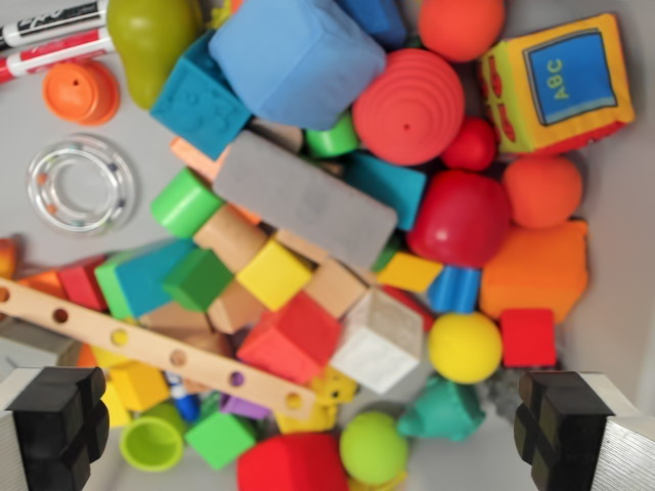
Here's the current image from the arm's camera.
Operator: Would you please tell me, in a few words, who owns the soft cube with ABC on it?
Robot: Can't tell from the photo.
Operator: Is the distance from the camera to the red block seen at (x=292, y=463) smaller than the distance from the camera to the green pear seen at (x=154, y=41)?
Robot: no
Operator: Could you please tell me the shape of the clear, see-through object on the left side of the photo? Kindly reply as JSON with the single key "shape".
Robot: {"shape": "ring"}
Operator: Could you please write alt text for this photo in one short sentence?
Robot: A jumble of colourful toy blocks and balls on a grey surface, seen between two gripper fingers.
